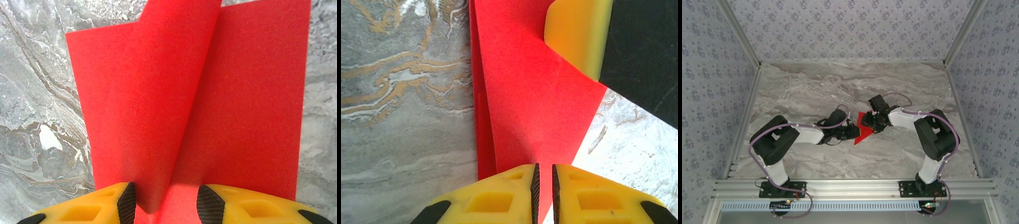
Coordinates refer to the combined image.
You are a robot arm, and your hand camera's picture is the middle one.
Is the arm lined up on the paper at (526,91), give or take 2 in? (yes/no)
Yes
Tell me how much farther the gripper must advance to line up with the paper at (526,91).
~0.027 m
